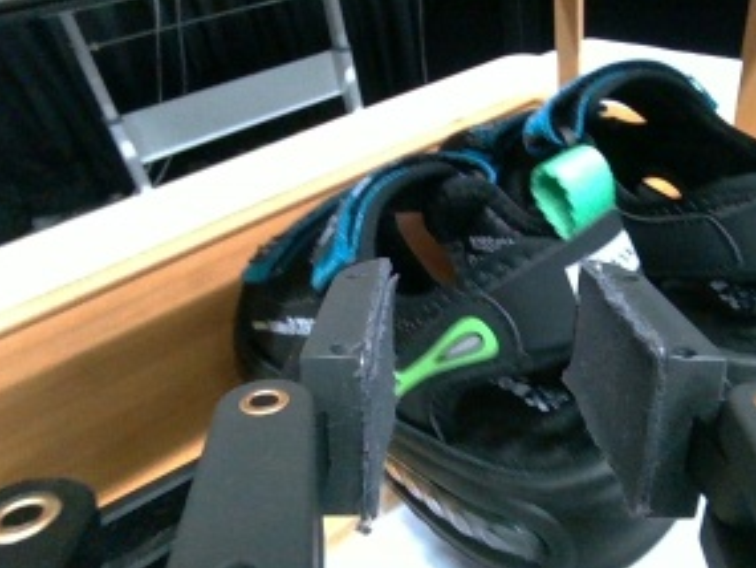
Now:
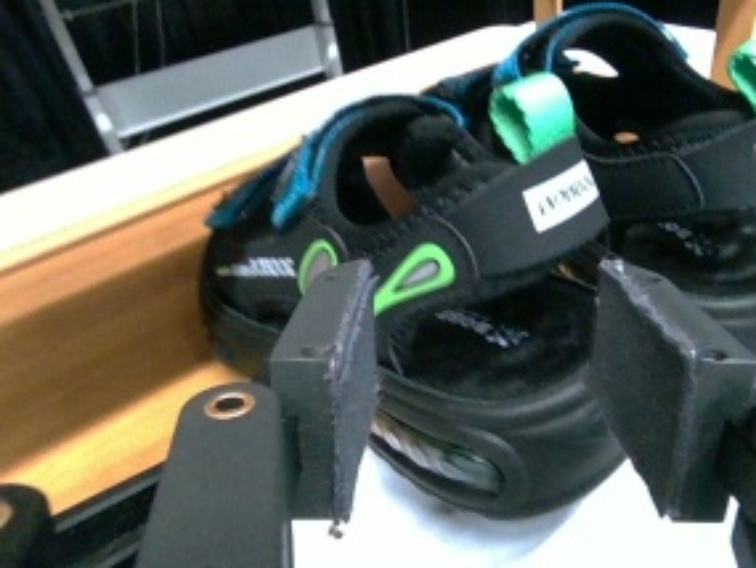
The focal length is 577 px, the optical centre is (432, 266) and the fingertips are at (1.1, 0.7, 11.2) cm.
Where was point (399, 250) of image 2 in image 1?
[441, 321]
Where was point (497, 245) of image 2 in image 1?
[540, 321]
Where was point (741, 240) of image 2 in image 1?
out of view
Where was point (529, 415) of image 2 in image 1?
[572, 487]
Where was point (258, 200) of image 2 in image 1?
[295, 257]
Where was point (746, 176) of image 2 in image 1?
out of view
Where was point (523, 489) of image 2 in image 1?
[568, 560]
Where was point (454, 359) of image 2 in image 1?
[496, 426]
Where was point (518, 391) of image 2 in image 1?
[560, 462]
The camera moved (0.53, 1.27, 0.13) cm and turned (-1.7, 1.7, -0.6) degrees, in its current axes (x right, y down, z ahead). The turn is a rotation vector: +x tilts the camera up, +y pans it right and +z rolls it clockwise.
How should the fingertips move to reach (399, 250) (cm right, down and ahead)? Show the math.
Same point in image 1: (441, 321)
Lens distortion: small
Without the rotation = (441, 321) rotated by (1.7, -1.7, 0.6) degrees = (423, 304)
Disparity in y = 304 - 250 = 54 px
Pixels from centre = 304 - 266 = 38 px
Depth = (focal length × move down - pixels from centre × move ahead) / disparity = (577 × 1.27 - 38 × 0.13) / 54 = (732.79 - 4.94) / 54 = 727.85 / 54 = 13.5 cm
Right of the camera = (x - centre x) × depth / focal length = (399 - 432) × 13.5 / 577 = -0.8 cm
Down from the camera = (y - centre y) × depth / focal length = (250 - 266) × 13.5 / 577 = -0.4 cm
From the fingertips = (right, down, depth) - fingertips = (-0.8, -0.4, 13.5) - (1.1, 0.7, 11.2) = (-1.9, -1.1, 2.3) cm
Between the fingers? no
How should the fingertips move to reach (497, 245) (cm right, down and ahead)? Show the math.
Same point in image 1: (540, 321)
Lens distortion: small
Without the rotation = (540, 321) rotated by (1.7, -1.7, 0.6) degrees = (522, 305)
Disparity in y = 305 - 245 = 60 px
Pixels from centre = 305 - 266 = 39 px
Depth = (focal length × move down - pixels from centre × move ahead) / disparity = (577 × 1.27 - 39 × 0.13) / 60 = (732.79 - 5.07) / 60 = 727.72 / 60 = 12.1 cm
Right of the camera = (x - centre x) × depth / focal length = (497 - 432) × 12.1 / 577 = 1.4 cm
Down from the camera = (y - centre y) × depth / focal length = (245 - 266) × 12.1 / 577 = -0.4 cm
From the fingertips = (right, down, depth) - fingertips = (1.4, -0.4, 12.1) - (1.1, 0.7, 11.2) = (0.3, -1.1, 0.9) cm
Between the fingers? maybe
